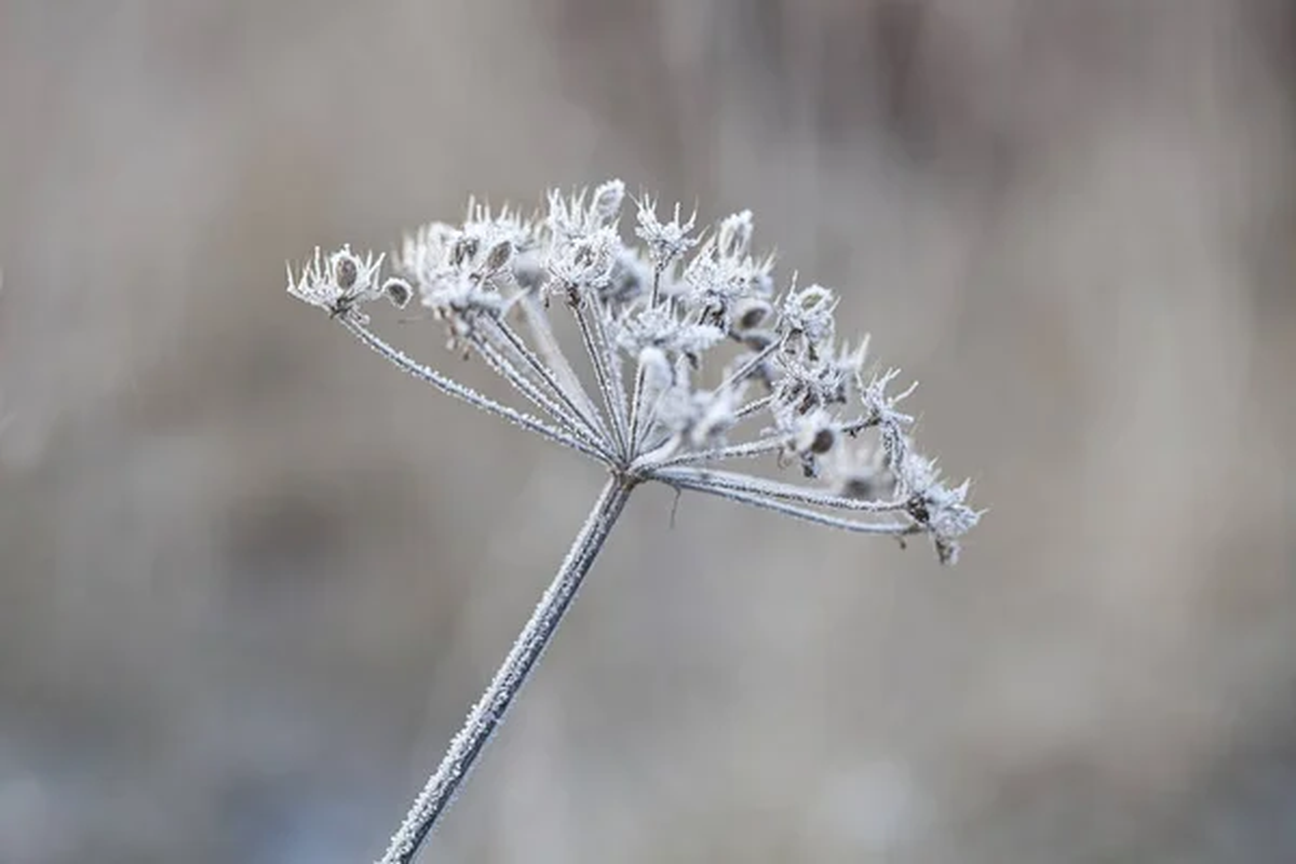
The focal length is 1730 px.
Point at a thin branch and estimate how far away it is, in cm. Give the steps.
Pixel: (465, 392)
Edges: (338, 318), (601, 461)
Size in pixels = sqrt((601 - 338)**2 + (461 - 318)**2) = 299 px
Actual size ~ 3.0 cm
Depth = focal length * actual size / size in pixels = 1730 * 3.0 / 299 = 17.4 cm
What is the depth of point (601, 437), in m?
0.173
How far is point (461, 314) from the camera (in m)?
0.164
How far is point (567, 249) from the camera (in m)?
0.179
